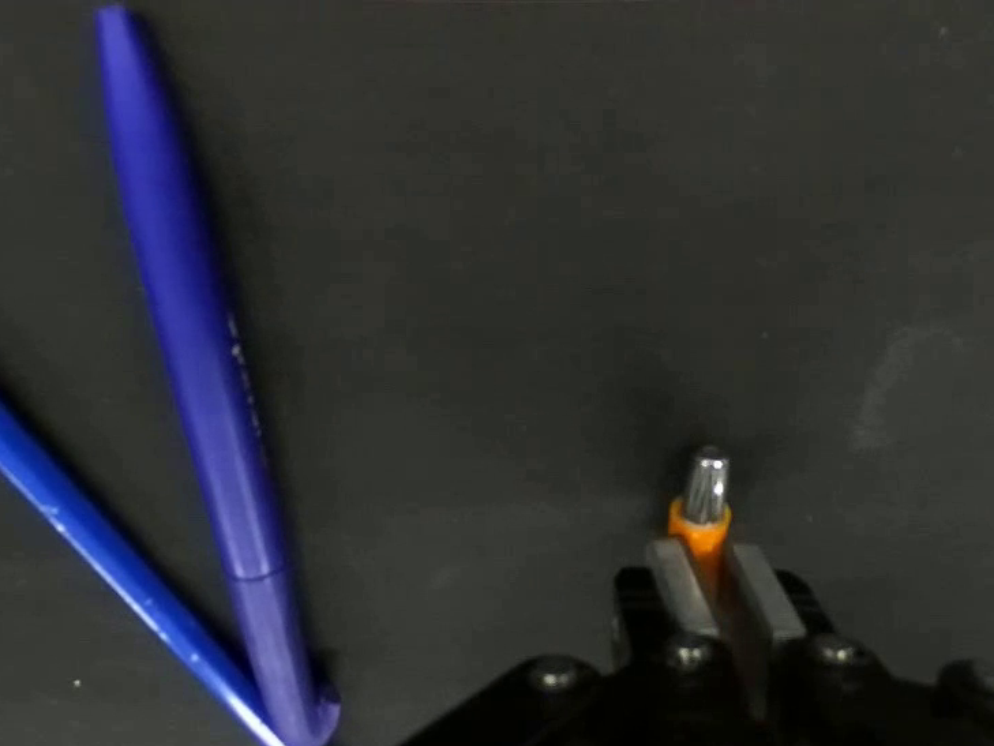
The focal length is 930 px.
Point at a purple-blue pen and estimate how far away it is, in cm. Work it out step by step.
Location: (158, 175)
Endpoints: (174, 388), (244, 370)
Size in the image = √((244 - 174)² + (388 - 370)²) = 72 px
Actual size ≈ 1.0 cm
Depth = focal length · actual size / size in the image = 930 · 1.0 / 72 = 12.9 cm
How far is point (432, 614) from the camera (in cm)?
18.7
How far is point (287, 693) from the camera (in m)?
0.18
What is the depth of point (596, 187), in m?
0.13
